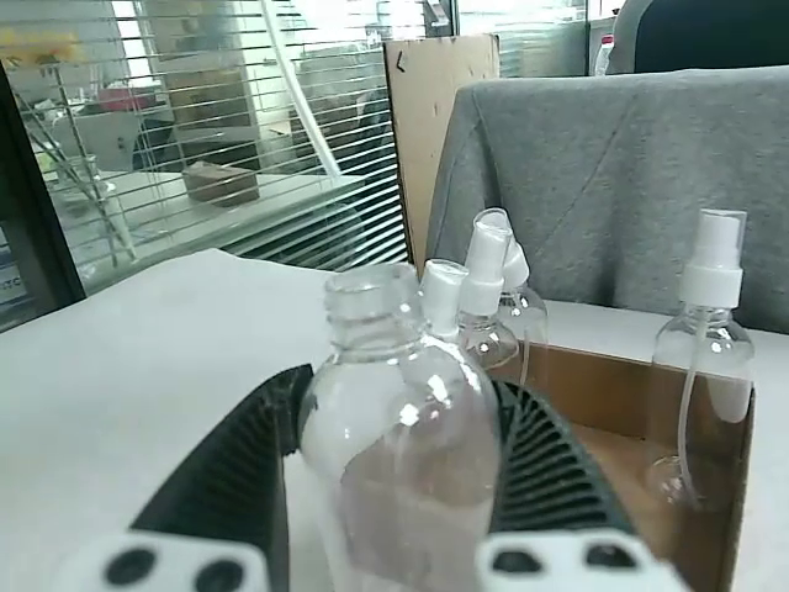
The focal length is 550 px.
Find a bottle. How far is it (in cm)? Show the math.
Location: (401, 444)
Edges: (303, 427), (497, 427)
Size in the image = 497 − 303 = 194 px
Physical size ≈ 4.1 cm
Distance = focal length × physical size ÷ size in the image = 550 × 4.1 ÷ 194 = 11.6 cm
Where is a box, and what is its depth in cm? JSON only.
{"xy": [598, 391], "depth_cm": 34.5}
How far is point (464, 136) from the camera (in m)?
0.559
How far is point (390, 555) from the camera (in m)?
0.123
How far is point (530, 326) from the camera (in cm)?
31.9
